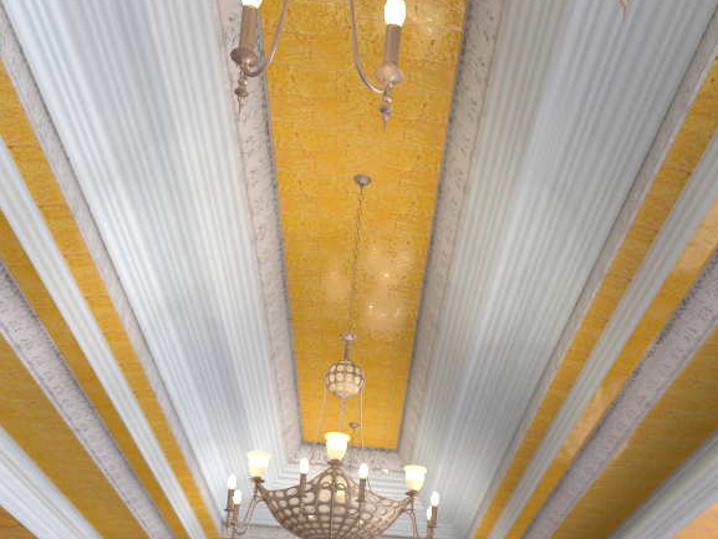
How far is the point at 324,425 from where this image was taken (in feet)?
32.2

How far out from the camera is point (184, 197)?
18.5ft

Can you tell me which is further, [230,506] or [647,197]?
[230,506]

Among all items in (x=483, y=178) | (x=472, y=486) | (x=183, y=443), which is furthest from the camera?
(x=472, y=486)

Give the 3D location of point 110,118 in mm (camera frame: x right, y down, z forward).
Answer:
(-1060, -604, 5086)

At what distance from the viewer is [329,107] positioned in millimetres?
5721

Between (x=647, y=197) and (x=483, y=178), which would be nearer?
(x=647, y=197)

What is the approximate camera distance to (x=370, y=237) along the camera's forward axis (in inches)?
267

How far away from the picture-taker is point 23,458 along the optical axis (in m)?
7.58

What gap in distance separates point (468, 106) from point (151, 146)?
1.47 m

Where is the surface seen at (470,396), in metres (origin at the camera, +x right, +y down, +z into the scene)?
(0.78, 0.87, 7.57)

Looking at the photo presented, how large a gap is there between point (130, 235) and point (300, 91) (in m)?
1.14

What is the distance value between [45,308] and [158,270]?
2.77 ft

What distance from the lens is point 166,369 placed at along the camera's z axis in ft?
23.8

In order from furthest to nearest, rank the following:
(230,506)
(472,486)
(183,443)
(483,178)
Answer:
(472,486) → (183,443) → (483,178) → (230,506)

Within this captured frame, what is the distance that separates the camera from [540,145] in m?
4.93

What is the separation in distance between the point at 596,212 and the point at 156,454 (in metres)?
4.21

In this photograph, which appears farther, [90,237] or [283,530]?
[283,530]

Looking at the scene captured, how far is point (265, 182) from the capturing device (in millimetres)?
6238

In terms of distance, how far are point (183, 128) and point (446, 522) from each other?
6.35 m

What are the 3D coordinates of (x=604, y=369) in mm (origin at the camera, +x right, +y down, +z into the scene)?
(1289, 502, 5625)

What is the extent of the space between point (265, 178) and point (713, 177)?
278 cm

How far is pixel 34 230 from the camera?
5153mm
